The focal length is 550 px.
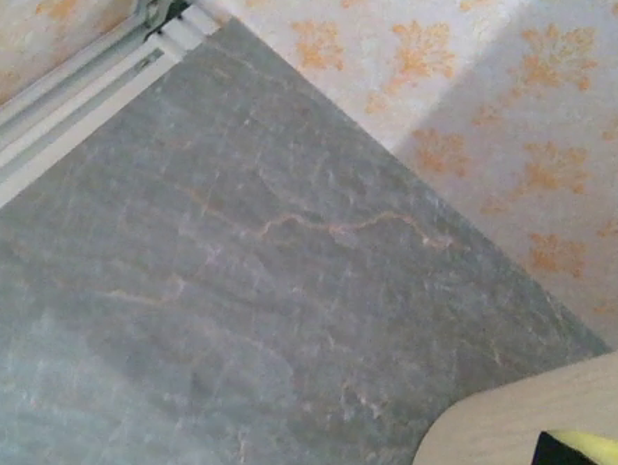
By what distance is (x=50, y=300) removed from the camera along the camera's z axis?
33.6 cm

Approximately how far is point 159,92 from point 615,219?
38.3 centimetres

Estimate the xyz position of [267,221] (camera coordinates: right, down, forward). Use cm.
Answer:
(-3.4, -0.9, 43.5)

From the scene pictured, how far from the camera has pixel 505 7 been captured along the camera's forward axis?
1.312 ft

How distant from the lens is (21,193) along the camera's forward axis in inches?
13.94

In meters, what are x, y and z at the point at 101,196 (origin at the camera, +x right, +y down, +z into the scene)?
(-0.149, -0.026, 0.380)

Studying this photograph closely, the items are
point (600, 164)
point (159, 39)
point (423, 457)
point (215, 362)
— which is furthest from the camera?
point (159, 39)

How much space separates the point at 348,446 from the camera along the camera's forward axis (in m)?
0.390

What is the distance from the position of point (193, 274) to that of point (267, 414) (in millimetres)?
111

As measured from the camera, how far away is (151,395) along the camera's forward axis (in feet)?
1.118

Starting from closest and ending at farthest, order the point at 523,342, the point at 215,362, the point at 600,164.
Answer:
the point at 215,362
the point at 600,164
the point at 523,342

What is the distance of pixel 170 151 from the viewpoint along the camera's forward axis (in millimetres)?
421

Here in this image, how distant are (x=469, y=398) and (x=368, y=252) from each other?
140 millimetres

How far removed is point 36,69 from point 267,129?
19.5 centimetres

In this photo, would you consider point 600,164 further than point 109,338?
Yes

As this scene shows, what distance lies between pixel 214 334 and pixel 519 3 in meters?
0.308

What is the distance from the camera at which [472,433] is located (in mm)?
372

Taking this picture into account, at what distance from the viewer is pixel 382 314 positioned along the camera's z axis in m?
0.450

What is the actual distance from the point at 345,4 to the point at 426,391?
0.316 metres

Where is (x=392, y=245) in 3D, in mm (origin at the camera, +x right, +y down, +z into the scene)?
(71, 11, 485)

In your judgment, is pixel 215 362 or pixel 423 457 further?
pixel 423 457

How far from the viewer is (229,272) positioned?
0.402m

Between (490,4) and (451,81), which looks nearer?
(490,4)
